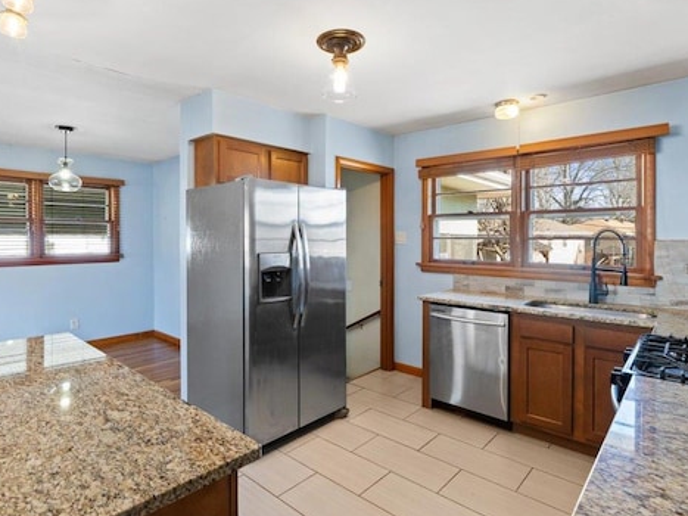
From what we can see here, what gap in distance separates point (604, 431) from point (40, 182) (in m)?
5.72

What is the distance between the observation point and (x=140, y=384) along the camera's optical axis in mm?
1318

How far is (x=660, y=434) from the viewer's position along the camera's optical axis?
994 mm

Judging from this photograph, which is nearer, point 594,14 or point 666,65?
point 594,14

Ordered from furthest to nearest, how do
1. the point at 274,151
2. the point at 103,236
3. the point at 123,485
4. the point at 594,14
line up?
the point at 103,236 → the point at 274,151 → the point at 594,14 → the point at 123,485

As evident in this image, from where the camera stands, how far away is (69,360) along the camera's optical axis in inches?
60.6

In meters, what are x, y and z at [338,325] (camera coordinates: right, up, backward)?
(-0.05, -0.49, -3.10)

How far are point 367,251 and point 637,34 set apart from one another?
113 inches

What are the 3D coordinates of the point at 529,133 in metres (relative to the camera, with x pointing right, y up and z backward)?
(1.46, 0.99, -3.29)

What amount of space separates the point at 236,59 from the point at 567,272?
2.74 m

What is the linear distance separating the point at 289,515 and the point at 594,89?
3.24m

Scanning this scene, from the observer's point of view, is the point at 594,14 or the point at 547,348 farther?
the point at 547,348

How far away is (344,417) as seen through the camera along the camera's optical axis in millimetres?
3164

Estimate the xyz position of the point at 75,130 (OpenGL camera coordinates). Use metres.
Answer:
(-2.55, 1.21, -3.82)

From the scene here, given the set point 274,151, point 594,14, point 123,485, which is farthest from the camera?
point 274,151

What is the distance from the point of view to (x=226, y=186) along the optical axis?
2574 millimetres

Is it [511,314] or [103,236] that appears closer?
[511,314]

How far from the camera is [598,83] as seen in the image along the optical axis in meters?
2.76

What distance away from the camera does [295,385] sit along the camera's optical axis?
110 inches

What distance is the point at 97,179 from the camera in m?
4.97

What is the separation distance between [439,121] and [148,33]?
2.43 metres

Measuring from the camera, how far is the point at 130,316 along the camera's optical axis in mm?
5354

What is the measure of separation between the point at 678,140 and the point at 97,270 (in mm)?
5761
